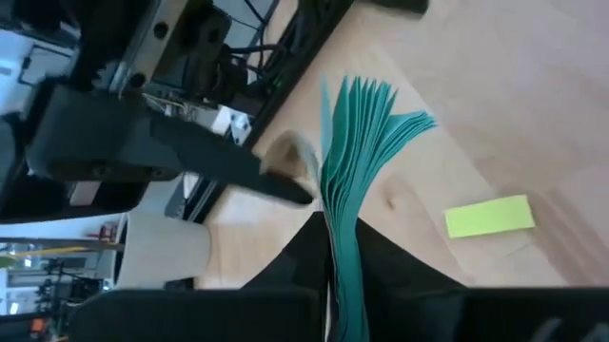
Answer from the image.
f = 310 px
Input: open gripper how much for the small yellow eraser located at [488, 217], in inches? Reply in plain English.
Output: 0.8 inches, roughly.
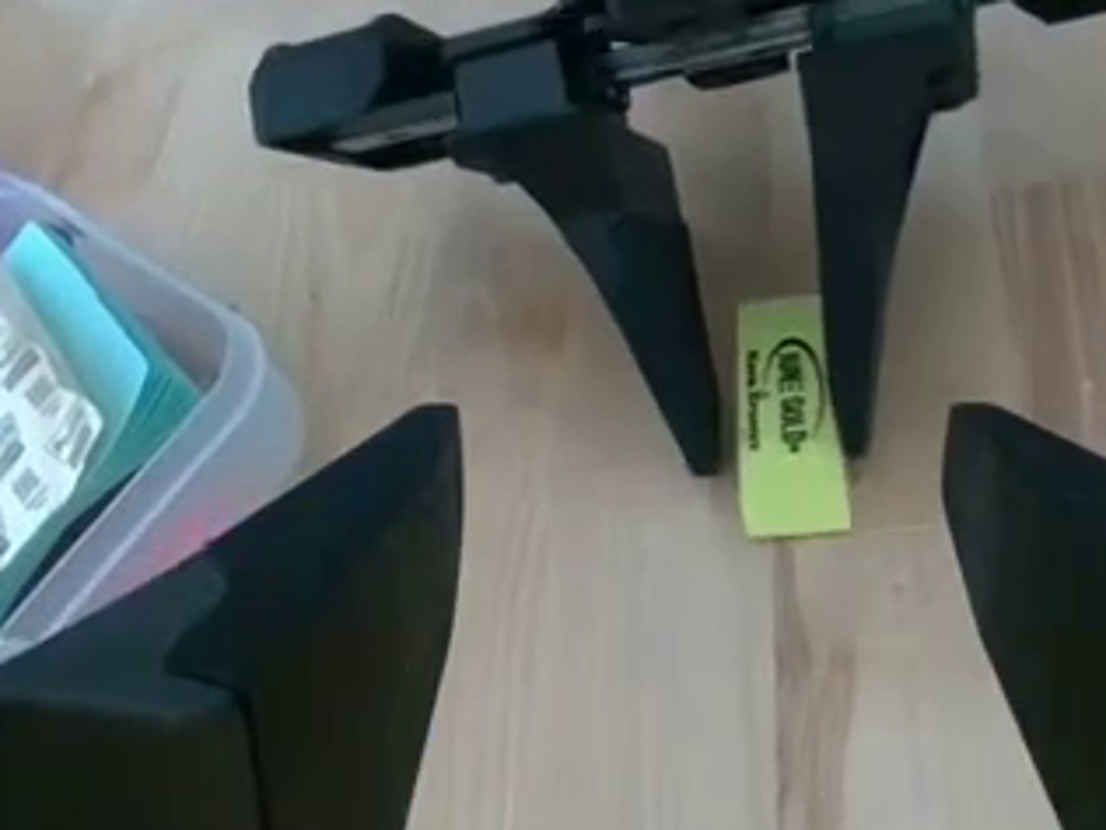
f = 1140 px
Input: open gripper how much for the eraser located at [792, 425], in inches? Reply in plain English.
Output: 0.7 inches, roughly.
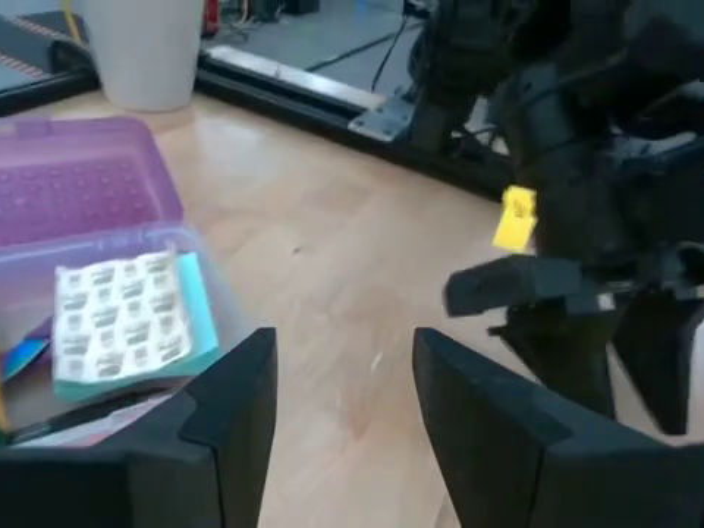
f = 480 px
Input: open gripper how much for the small patterned pack located at [125, 317], in inches? Reply in plain English.
Output: 2.5 inches, roughly.
